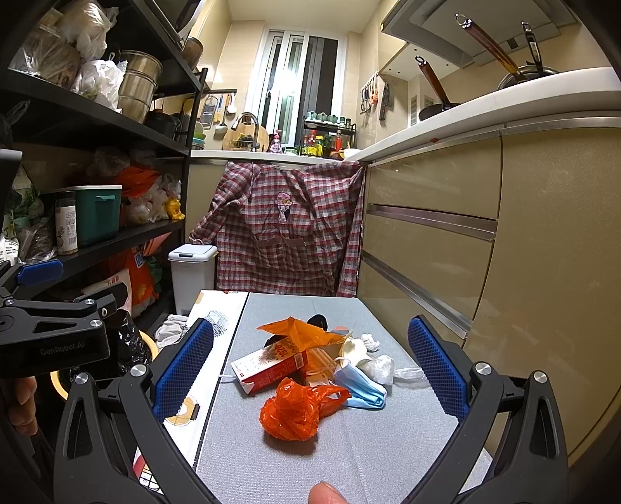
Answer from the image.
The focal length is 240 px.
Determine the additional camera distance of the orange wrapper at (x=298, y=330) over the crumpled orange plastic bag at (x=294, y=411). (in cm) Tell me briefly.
9.1 cm behind.
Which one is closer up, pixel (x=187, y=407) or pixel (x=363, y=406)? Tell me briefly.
Pixel (x=187, y=407), I think.
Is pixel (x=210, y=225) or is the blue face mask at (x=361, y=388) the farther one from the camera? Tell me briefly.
Pixel (x=210, y=225), I'd say.
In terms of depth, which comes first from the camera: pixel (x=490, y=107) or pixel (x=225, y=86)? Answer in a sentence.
That would be pixel (x=490, y=107).
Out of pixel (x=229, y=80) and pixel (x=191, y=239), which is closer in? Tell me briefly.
Pixel (x=191, y=239).
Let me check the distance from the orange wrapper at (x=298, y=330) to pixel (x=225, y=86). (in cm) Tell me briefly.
Best guess: 196.9 cm.
